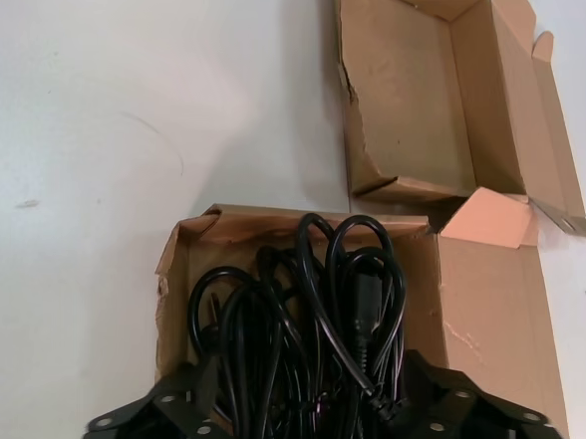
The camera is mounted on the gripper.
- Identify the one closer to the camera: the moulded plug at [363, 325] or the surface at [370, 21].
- The moulded plug at [363, 325] sits closer.
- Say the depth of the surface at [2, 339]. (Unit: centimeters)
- Somewhere near 20.8 centimeters.
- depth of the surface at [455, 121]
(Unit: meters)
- I'd say 0.419 meters.
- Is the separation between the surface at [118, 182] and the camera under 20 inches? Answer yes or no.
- Yes.
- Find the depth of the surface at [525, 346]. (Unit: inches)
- Estimated at 14.5 inches.
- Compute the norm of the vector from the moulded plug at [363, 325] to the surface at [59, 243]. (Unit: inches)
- Estimated: 7.3 inches.
